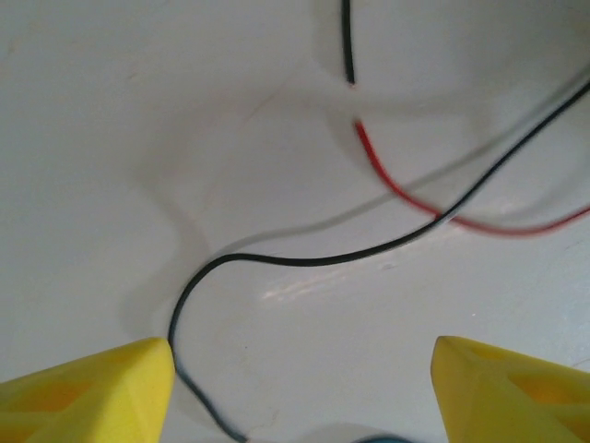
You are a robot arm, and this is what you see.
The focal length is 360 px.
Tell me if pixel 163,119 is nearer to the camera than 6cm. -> no
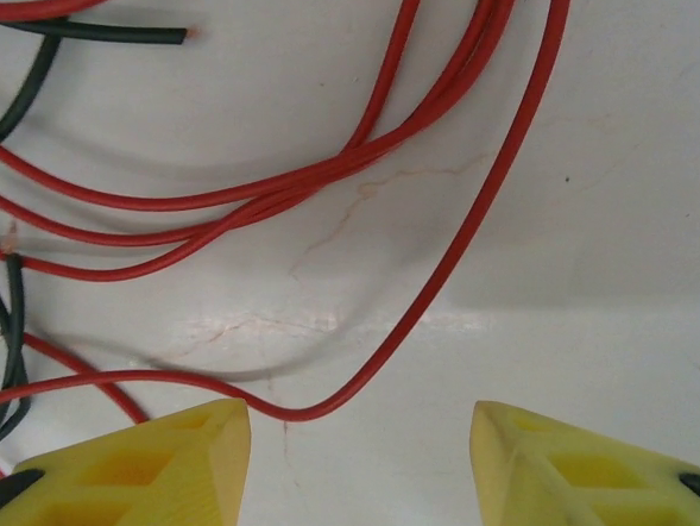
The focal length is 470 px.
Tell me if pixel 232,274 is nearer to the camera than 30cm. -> yes
